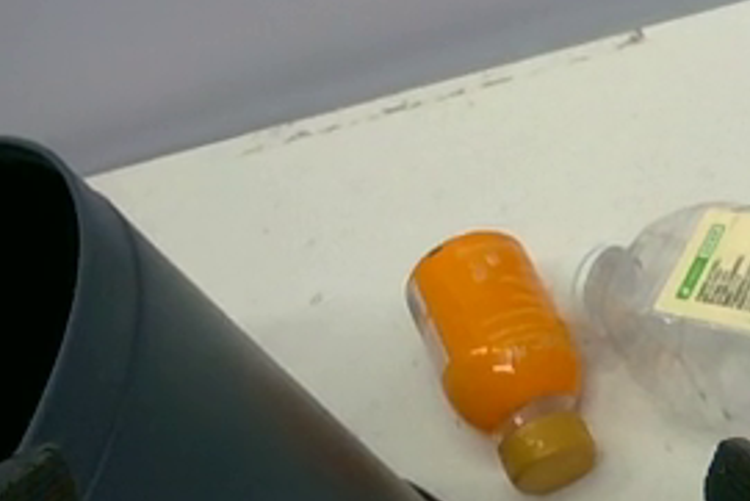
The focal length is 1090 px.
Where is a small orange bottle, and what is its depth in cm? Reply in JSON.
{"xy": [491, 322], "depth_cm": 48.1}
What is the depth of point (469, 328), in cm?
48.5
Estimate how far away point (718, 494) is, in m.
0.15
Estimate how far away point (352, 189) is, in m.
0.67
